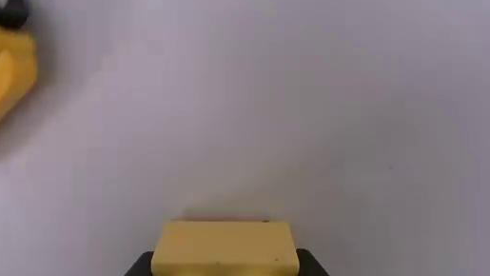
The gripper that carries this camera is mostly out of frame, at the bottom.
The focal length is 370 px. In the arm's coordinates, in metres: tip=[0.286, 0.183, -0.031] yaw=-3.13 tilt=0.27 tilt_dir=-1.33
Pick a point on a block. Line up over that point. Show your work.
Block: pixel (225, 240)
Going straight down, the gripper lands at: (227, 272)
Offset right in the picture ≈ 0.000 m
Offset up in the picture ≈ 0.013 m
Picture right, in the arm's axes = (cos(yaw), sin(yaw)) = (cos(-3.13), sin(-3.13)) = (-1.000, -0.012)
Picture up, in the arm's axes = (-sin(yaw), cos(yaw)) = (0.012, -1.000)
Move = offset right × picture right + offset up × picture up = 0.000 × (-1.000, -0.012) + 0.013 × (0.012, -1.000) = (0.000, -0.013) m
Goal = tip + move = (0.286, 0.183) + (0.000, -0.013) = (0.286, 0.170) m
Distance to move = √(0.000² + (-0.013)²) = 0.013 m
Already lined up (within 0.02 m)? 0.013 < 0.02, so yes
